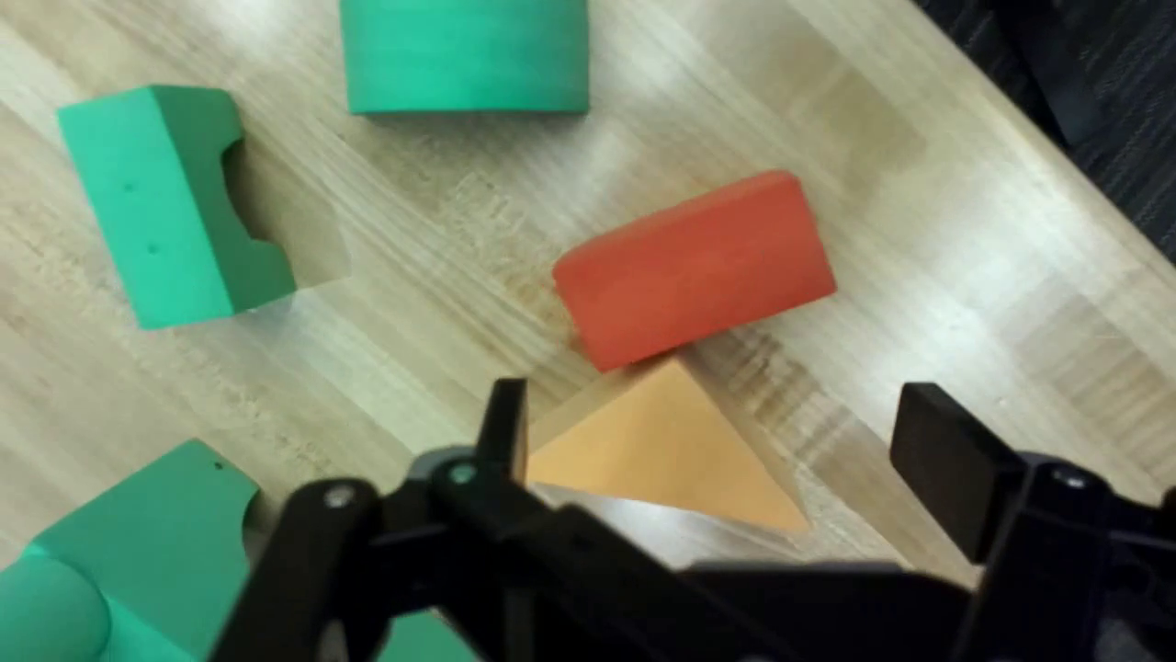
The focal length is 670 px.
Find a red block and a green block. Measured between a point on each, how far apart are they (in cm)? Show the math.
Red block: pixel (717, 263), depth ≈ 19.5 cm
Green block: pixel (152, 134), depth ≈ 21.0 cm
Offset in the image plane ≈ 17.8 cm
Depth offset = 21.0 - 19.5 = 1.5 cm
Straight-line distance = √(offset in the image plane² + depth offset²) = √(17.8² + 1.5²) = 17.9 cm
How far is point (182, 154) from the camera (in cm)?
21.3
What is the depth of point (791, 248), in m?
0.192
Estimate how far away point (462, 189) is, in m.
0.239
